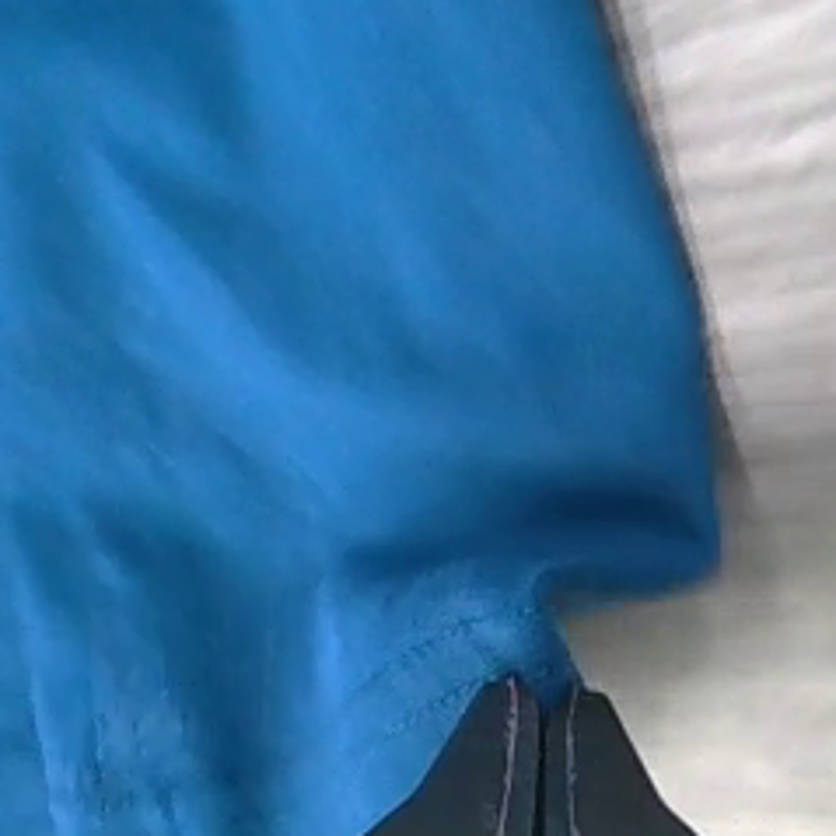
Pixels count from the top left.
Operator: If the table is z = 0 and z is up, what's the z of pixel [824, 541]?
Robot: 0 mm
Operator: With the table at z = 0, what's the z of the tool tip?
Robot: 26 mm
